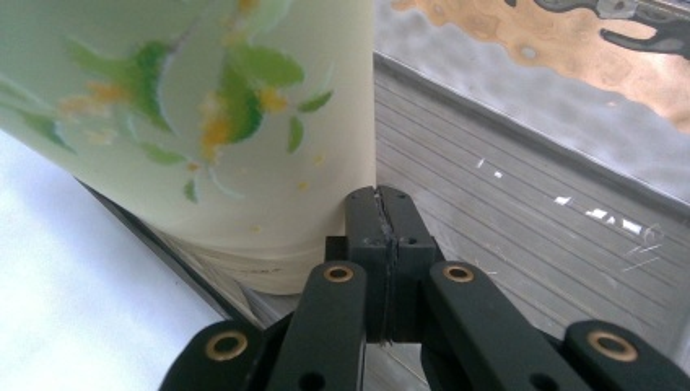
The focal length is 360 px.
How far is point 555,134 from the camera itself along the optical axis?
0.17 metres

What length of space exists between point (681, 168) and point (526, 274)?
0.08 meters

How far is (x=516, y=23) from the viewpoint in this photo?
14.3 centimetres

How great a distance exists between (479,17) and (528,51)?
2.5 centimetres

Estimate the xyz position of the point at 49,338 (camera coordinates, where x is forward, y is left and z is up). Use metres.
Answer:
(0.156, 0.131, -0.063)

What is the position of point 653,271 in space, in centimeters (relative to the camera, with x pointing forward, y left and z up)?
(14.5, -12.7, -3.1)

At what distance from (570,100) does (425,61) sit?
74 millimetres

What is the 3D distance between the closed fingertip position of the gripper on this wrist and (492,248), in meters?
0.07

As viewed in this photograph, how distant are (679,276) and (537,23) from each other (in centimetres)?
11.7

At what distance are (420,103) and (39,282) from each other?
0.21 metres

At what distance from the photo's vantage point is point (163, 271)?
0.540 ft

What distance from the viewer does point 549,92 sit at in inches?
6.21

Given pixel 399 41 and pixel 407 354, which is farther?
pixel 399 41

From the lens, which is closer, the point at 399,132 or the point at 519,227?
the point at 519,227

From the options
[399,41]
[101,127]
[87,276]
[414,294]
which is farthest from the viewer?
[399,41]

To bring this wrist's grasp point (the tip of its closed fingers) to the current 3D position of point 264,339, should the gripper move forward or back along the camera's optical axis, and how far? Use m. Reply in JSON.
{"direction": "back", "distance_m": 0.056}

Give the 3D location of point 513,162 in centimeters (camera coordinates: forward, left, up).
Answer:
(17.2, -8.3, 1.6)

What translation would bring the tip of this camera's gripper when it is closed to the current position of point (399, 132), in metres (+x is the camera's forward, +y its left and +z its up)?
(0.074, -0.020, 0.039)

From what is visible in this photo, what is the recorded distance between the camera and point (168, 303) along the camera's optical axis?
6.20 inches

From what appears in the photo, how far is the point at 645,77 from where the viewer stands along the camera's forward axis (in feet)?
0.42

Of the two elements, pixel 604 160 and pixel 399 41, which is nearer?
pixel 604 160

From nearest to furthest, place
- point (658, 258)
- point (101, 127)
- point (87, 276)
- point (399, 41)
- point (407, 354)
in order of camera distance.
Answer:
point (101, 127)
point (407, 354)
point (658, 258)
point (87, 276)
point (399, 41)

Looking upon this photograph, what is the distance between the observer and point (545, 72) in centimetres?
15.2

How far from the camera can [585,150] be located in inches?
6.62

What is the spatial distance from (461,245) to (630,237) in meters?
0.07

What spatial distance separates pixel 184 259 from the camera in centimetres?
16.6

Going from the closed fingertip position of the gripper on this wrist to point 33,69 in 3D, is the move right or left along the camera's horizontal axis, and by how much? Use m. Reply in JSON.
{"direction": "left", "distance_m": 0.044}
